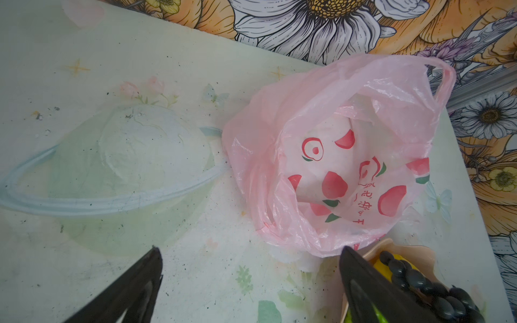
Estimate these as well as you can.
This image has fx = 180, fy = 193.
1. Hey, how wide's the plastic bag?
(A) 22.5cm
(B) 46.6cm
(A)
2. How long is it, the plastic bag?
(A) 32.3cm
(B) 62.1cm
(A)
3. Estimate the camera's range to the plastic bag.
(A) 102.0cm
(B) 61.7cm
(C) 37.3cm
(D) 168.5cm
(C)
